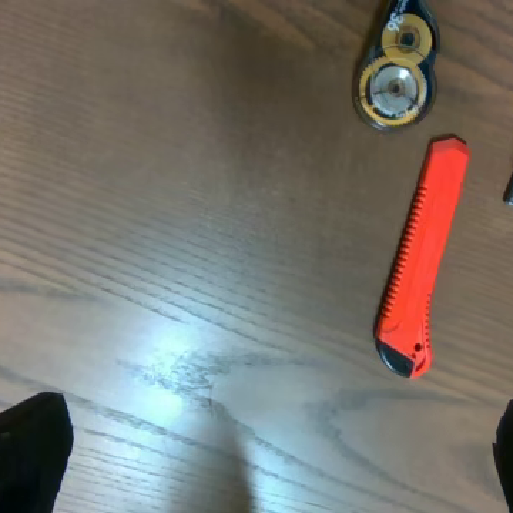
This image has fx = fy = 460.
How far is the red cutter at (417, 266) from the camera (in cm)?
27.9
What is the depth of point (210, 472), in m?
0.306
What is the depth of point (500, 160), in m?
0.286
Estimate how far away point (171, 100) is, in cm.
26.9
